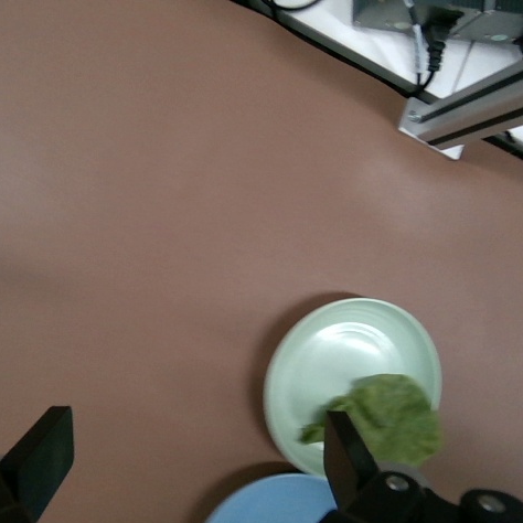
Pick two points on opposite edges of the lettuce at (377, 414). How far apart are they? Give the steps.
Real size ≈ 12.9 cm
Opposite edges: (328, 403), (439, 428)
Size in the image = √((439 - 328)² + (428 - 403)²) = 114 px
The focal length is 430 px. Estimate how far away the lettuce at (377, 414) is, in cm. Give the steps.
Depth = focal length × real size / size in the image = 430 × 12.9 / 114 = 48.7 cm
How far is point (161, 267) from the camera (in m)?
0.430
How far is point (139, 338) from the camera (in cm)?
42.9
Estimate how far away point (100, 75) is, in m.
0.409
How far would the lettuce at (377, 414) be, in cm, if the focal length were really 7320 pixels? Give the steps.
Depth = focal length × real size / size in the image = 7320 × 12.9 / 114 = 828.3 cm
